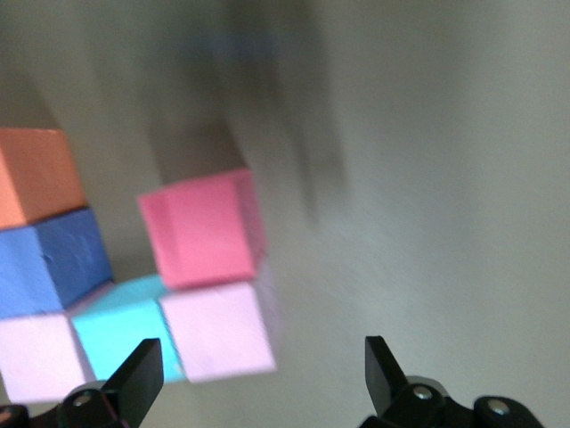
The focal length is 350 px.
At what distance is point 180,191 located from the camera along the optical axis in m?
0.205

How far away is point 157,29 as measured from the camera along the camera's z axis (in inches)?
9.48

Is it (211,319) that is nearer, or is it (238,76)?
(211,319)

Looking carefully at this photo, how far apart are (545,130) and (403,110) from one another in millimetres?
99

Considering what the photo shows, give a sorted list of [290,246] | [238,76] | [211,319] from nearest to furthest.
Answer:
1. [211,319]
2. [238,76]
3. [290,246]

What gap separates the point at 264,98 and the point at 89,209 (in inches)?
6.37

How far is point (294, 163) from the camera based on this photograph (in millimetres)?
253

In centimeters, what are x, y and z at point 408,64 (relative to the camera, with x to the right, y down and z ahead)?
(8.3, -10.3, 23.4)

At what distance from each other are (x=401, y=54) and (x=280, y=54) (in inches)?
3.23

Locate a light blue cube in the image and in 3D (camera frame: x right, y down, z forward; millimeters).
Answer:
[125,326], at (-106, 73, 224)

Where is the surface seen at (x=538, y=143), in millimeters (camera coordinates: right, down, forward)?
(175, -50, 238)

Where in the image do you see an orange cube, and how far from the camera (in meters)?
(36, 174), 0.225 meters

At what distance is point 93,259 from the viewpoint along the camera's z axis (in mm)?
262

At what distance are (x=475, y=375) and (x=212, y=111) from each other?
0.294m

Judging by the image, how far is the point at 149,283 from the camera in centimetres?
26.3

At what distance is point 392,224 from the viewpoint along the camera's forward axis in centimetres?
25.8

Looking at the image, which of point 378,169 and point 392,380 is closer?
point 392,380

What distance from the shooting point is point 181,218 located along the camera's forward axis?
20.7 centimetres

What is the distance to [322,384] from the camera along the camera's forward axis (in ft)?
0.952
